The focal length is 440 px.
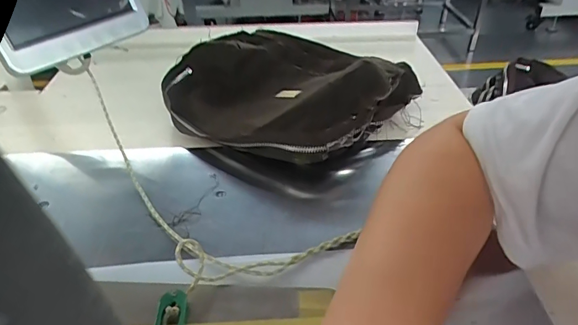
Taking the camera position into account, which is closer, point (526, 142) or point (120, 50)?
point (526, 142)

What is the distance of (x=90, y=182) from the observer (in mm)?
394

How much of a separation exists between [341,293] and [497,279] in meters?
0.16

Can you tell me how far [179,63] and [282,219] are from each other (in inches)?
9.80

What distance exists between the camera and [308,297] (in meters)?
0.30

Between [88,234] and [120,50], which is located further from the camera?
[120,50]

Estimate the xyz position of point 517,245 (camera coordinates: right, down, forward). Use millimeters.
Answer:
(163, 59, 310)

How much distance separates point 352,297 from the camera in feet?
0.77

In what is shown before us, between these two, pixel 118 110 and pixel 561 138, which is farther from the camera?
pixel 118 110

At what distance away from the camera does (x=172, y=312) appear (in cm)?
28.3

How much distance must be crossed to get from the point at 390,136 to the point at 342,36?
34.5cm

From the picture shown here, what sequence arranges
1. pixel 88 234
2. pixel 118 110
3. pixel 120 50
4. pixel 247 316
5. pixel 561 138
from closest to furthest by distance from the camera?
pixel 561 138, pixel 247 316, pixel 88 234, pixel 118 110, pixel 120 50

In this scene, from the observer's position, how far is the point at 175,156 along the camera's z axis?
1.400ft

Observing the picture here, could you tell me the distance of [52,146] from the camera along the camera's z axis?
494 millimetres

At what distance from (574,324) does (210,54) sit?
0.44 m

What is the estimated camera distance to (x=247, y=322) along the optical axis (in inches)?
11.21

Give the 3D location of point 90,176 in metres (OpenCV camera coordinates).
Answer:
(-0.181, 0.013, 0.397)

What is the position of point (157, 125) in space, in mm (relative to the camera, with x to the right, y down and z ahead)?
(-142, -40, 472)

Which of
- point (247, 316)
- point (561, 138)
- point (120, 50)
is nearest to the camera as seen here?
point (561, 138)

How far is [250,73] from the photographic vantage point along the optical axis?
0.55 m

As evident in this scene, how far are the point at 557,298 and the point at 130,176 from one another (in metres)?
0.36

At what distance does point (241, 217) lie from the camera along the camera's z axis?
0.37 m

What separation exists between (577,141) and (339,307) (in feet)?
0.54
